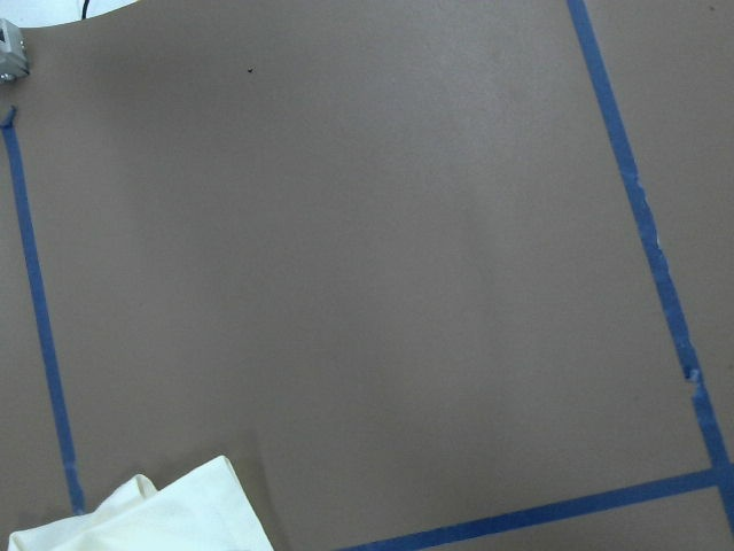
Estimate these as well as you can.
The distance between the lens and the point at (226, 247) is 0.355 m.
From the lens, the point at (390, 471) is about 0.325 m away.
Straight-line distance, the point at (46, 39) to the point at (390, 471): 0.393 m.
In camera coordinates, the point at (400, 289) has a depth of 0.336 m.
